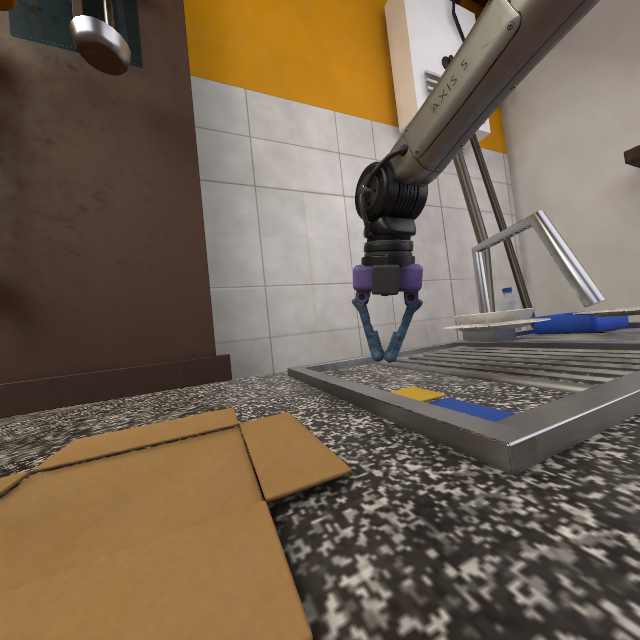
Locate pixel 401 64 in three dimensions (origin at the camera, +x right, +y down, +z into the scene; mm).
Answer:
(395, -1239, 1275)

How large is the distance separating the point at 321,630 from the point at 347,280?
111.9 centimetres

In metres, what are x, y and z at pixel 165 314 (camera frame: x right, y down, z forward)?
(-0.460, -0.016, 0.784)

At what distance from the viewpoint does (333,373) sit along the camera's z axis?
0.628 metres

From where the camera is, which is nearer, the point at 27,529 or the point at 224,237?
the point at 27,529

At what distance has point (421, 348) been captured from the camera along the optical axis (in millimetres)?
802

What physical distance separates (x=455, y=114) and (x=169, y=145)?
2.991 ft

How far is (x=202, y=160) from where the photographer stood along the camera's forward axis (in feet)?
3.187

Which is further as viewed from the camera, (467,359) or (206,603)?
(467,359)

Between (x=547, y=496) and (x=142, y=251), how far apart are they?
0.951 m

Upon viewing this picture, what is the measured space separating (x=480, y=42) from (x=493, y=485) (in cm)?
31.8

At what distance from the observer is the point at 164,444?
274 millimetres

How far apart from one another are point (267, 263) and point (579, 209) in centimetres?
166.2

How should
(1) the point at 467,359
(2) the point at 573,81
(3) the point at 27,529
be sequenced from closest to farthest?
(3) the point at 27,529
(1) the point at 467,359
(2) the point at 573,81

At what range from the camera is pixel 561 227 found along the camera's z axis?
1.469 m

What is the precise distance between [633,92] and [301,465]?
2.084 metres

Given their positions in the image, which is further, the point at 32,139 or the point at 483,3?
the point at 483,3

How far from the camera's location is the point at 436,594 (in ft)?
0.336

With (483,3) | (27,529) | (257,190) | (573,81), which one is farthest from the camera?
(483,3)

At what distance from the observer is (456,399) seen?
33.7 centimetres

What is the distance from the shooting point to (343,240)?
117.7 cm

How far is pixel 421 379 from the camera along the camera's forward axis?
468 millimetres

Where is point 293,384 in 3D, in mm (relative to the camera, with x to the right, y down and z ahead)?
(-55, 134, 547)
